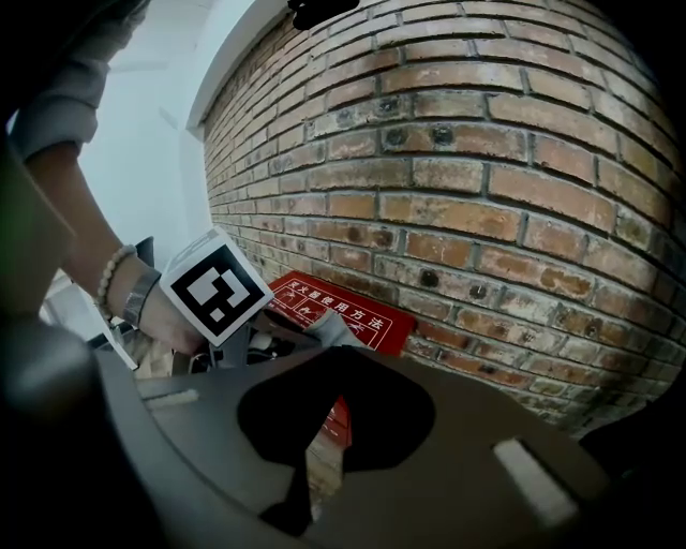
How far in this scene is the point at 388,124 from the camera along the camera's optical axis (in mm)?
220

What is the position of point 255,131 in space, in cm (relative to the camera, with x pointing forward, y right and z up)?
(42.5, -30.8, 48.4)

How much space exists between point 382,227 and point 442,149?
0.554 feet

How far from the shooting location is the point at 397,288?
1.062ft

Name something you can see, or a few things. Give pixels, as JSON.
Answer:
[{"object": "box", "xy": [338, 311]}]

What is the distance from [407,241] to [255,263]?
2.284 ft

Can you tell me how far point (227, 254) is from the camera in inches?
4.12

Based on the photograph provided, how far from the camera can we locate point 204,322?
9.4 centimetres

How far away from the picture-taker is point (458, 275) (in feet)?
0.794

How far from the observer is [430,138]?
0.194 m

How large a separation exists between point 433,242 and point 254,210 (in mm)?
622

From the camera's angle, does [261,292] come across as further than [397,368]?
Yes

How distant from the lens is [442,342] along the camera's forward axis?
0.297 m

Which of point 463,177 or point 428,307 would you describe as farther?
point 428,307

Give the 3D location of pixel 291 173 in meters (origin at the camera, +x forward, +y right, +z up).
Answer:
(0.391, -0.141, 0.260)

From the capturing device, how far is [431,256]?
262 mm
